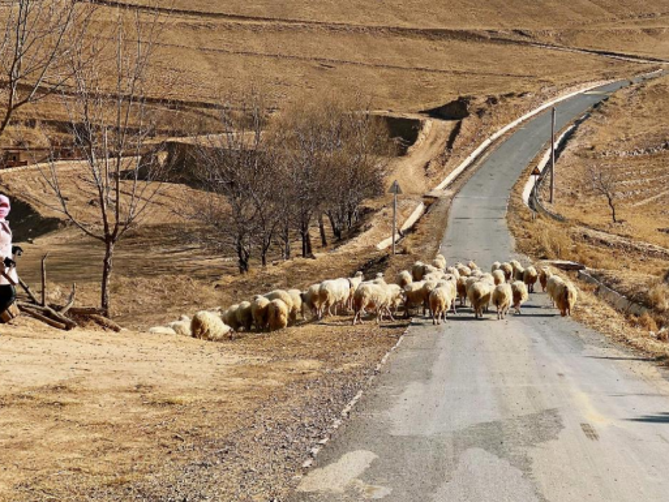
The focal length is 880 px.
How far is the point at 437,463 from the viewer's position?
26.6 feet

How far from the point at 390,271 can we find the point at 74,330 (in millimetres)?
14768

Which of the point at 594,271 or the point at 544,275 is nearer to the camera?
the point at 544,275

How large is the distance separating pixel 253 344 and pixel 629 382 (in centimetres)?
711

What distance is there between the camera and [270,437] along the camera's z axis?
8.90 meters

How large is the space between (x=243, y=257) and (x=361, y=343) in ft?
70.4

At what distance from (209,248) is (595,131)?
37.2m

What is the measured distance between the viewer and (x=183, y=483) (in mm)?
7348

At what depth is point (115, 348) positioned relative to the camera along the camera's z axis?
13.4 m

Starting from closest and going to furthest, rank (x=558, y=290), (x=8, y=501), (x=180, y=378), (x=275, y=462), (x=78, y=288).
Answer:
(x=8, y=501), (x=275, y=462), (x=180, y=378), (x=558, y=290), (x=78, y=288)

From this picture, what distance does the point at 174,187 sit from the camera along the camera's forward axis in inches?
2285

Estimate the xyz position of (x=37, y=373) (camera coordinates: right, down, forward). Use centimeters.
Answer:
(-355, 146, 1061)

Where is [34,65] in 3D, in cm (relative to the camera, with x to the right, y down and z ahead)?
(-534, -330, 1584)

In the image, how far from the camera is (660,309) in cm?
2208

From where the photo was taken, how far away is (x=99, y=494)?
275 inches

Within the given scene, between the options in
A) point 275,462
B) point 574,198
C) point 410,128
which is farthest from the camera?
point 410,128

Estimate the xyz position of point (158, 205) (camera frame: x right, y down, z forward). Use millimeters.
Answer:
(-10951, -2841, 55150)

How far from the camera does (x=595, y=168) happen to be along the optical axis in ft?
194

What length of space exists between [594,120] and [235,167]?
148 feet

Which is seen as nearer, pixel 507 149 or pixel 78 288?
pixel 78 288

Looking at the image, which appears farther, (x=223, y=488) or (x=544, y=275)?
(x=544, y=275)

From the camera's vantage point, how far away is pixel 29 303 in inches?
574

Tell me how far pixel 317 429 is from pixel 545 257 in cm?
2370
